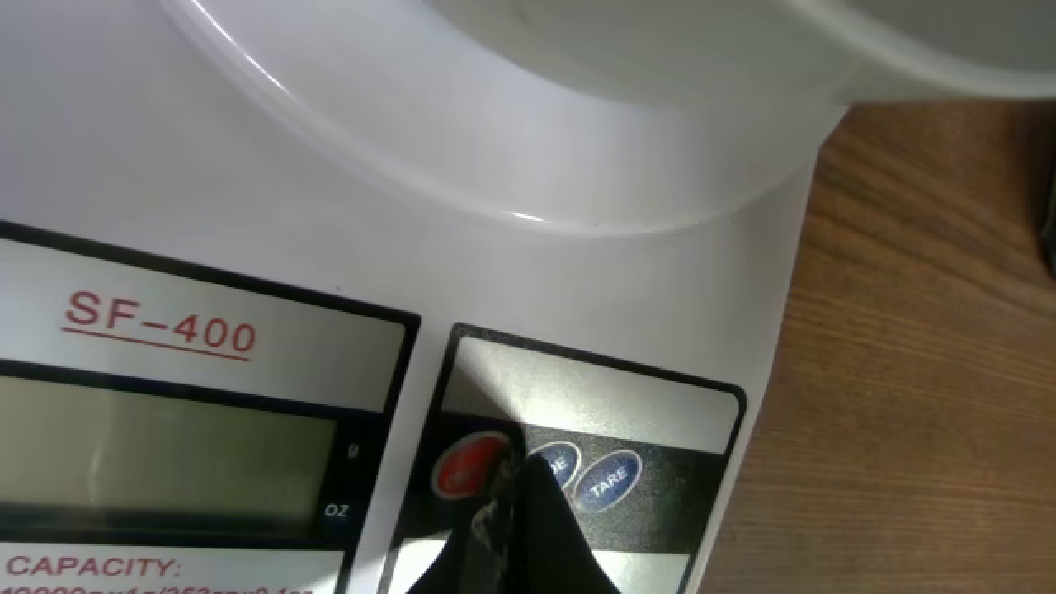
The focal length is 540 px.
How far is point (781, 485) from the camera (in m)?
0.152
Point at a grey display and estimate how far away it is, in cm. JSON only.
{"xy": [167, 446], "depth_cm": 7.7}
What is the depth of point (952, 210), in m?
0.180
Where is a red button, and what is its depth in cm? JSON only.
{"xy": [466, 471], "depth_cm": 9.5}
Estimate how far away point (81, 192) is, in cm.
6.9
